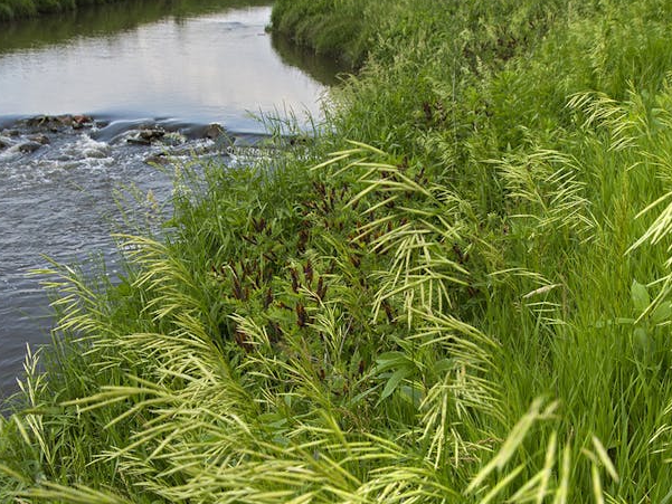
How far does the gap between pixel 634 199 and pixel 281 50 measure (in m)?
18.1

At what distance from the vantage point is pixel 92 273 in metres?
5.47

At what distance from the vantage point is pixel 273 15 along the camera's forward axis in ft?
81.8

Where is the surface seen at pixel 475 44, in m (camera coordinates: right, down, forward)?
(1.68, -2.52, 8.90)

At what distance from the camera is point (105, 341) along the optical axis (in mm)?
3259

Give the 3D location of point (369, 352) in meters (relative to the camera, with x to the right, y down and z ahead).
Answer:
(0.13, 0.40, 2.87)

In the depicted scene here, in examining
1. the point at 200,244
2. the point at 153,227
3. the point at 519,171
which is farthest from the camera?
the point at 153,227

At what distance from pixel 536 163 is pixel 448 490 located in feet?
7.62

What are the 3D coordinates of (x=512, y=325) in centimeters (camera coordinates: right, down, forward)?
(62, 26, 257)

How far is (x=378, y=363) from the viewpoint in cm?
228

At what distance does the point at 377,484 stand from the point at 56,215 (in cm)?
725

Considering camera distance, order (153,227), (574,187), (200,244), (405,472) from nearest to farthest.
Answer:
(405,472), (574,187), (200,244), (153,227)

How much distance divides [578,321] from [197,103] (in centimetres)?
1241

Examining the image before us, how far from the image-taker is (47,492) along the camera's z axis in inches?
43.9

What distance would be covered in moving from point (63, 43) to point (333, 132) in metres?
17.4

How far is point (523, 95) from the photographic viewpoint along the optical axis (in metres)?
5.06

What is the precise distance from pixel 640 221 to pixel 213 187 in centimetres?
327

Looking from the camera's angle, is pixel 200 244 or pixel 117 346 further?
pixel 200 244

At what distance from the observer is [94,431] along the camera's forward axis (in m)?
3.48

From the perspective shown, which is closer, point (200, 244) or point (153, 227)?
point (200, 244)

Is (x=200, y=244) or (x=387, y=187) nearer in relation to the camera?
(x=387, y=187)

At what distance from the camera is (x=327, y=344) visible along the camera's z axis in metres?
2.67

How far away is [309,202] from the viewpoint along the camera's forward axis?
425cm
